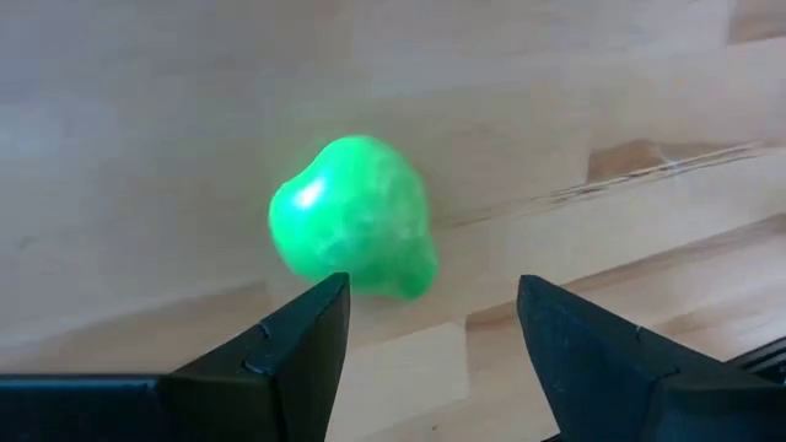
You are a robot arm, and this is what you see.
Do you know how far the fingertips are from the green fruit?
(1) 3.1 centimeters
(2) 1.5 centimeters
(3) 0.4 centimeters
(4) 0.8 centimeters

1

